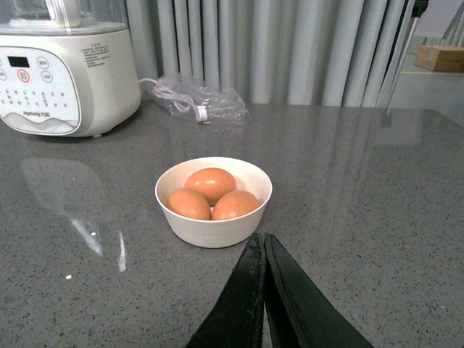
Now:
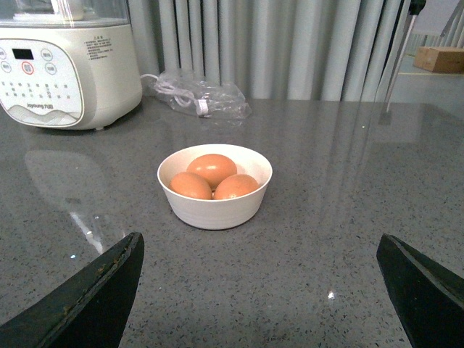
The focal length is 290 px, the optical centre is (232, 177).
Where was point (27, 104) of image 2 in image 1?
[23, 112]
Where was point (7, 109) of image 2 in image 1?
[3, 117]
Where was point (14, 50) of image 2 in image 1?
[9, 58]
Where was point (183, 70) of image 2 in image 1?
[182, 75]
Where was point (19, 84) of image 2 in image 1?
[15, 92]
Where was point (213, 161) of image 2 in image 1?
[212, 175]
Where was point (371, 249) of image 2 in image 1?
[372, 270]
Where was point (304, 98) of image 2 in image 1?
[304, 104]
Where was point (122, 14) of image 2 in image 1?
[120, 18]
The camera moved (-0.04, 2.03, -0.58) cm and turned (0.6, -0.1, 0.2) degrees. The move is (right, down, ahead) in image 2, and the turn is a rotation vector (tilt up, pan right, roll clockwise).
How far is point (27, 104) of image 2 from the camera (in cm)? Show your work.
Match in image 1: (23, 112)
Lens distortion: small
With the camera's turn undone = (23, 112) rotated by (-0.6, 0.1, -0.2) degrees = (24, 116)
Parallax in y = 116 − 104 = 12 px
Pixels from centre = 116 − 177 = -61 px
Depth = (focal length × move down − pixels from centre × move ahead) / parallax = (290 × 2.03 − (-61) × (-0.58)) / 12 = (588.7 − 35.38) / 12 = 553.32 / 12 = 46.1 cm
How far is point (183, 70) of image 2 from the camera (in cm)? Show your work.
Match in image 1: (182, 75)
Lens distortion: small
With the camera's turn undone = (182, 75) rotated by (-0.6, 0.1, -0.2) degrees = (182, 79)
Parallax in y = 79 − 70 = 9 px, too small to triangulate
Depth by eye ≈ 68.1 cm
